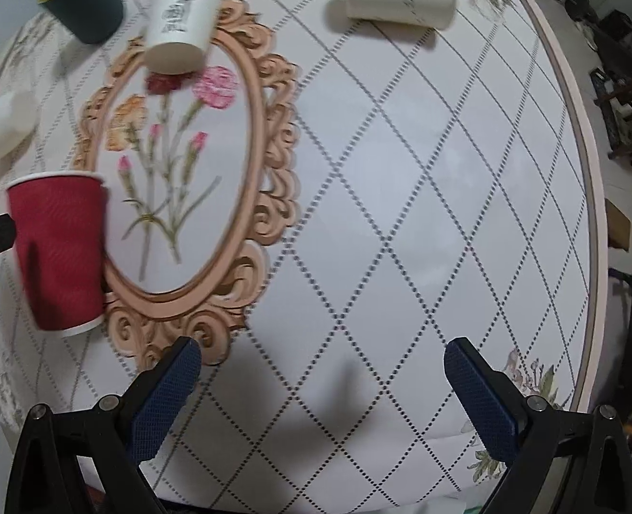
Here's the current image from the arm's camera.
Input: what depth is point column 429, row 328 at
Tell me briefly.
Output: Close to 21.2 cm.
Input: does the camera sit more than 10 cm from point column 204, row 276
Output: yes
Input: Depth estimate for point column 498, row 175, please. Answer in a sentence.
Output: Point column 498, row 175 sits about 20.7 cm away.
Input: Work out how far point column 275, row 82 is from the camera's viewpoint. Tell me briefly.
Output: 20.6 cm from the camera.
